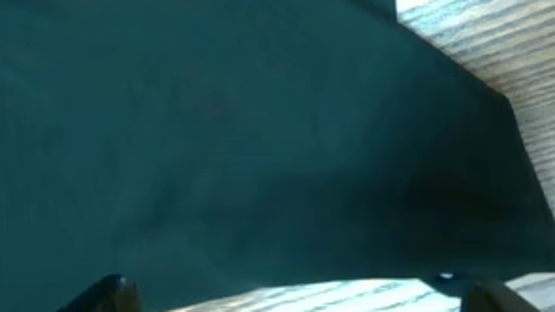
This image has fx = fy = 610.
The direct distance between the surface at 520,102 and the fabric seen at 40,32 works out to 20.2 cm.
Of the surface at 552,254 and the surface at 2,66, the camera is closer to the surface at 552,254.
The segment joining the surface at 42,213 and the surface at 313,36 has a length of 15.3 cm.
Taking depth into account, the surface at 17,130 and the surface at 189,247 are 9.5 cm apart.
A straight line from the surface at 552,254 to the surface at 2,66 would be 24.6 cm long.
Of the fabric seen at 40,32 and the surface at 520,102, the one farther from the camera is the fabric seen at 40,32.
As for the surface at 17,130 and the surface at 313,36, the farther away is the surface at 17,130.
